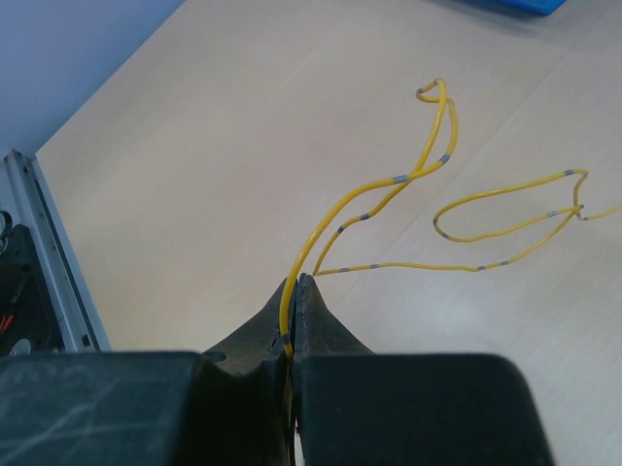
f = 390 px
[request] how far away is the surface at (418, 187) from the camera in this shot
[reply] Its depth is about 9.9 in.
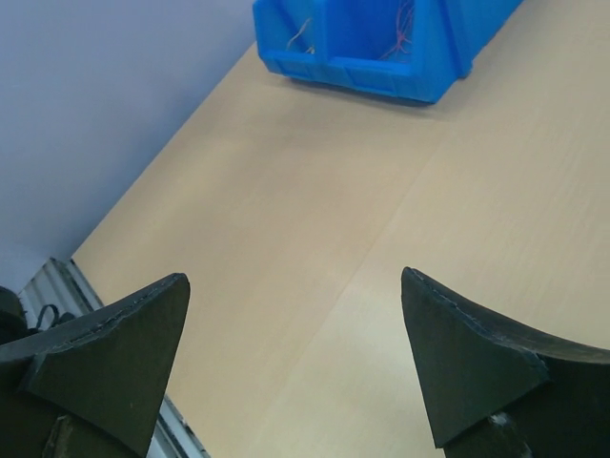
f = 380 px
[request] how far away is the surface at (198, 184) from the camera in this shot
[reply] Its depth is about 21.9 in.
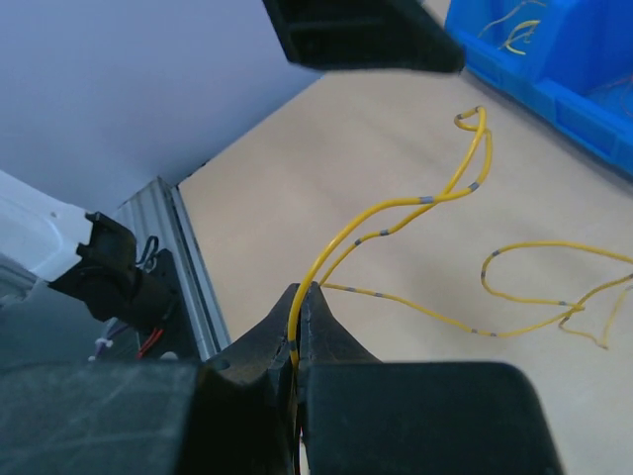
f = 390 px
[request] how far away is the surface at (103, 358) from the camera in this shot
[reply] Its depth is about 19.3 in.
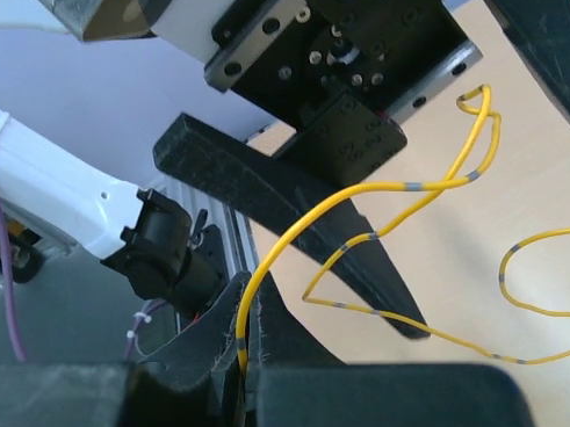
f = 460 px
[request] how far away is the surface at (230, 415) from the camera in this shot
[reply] Its depth is about 1.8 in.
